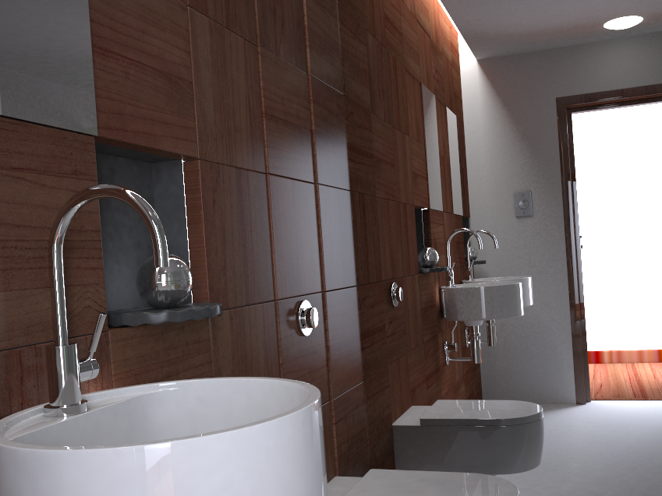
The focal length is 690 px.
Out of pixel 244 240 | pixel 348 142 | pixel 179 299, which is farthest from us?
pixel 348 142

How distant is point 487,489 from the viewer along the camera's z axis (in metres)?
1.72

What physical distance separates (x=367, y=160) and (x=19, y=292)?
147 cm

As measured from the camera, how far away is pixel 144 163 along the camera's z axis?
1.46 m

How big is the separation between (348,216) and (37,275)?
1350mm

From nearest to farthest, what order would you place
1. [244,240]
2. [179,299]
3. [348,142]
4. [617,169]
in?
1. [179,299]
2. [244,240]
3. [617,169]
4. [348,142]

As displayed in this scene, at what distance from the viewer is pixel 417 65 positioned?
2.22 m

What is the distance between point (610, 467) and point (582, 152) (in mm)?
948

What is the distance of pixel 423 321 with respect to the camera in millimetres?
2221

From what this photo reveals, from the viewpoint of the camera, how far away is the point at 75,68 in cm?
111

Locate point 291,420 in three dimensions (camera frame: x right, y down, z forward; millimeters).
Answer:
(-46, 202, 803)

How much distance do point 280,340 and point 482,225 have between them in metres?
0.79

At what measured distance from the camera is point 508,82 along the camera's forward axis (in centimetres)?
212

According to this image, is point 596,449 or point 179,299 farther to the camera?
point 596,449

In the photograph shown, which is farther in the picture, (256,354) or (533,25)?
(533,25)

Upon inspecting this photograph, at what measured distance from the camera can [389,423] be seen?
7.43 feet

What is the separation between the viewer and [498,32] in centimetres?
213

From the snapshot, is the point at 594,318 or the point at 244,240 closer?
the point at 244,240

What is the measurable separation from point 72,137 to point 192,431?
499 millimetres

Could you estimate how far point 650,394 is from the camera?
1982mm

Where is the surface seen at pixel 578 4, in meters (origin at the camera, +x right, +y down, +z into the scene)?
(0.74, -0.73, 2.05)

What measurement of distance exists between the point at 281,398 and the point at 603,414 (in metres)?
1.36

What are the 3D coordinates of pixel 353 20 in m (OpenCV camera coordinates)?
(0.08, -0.75, 2.30)
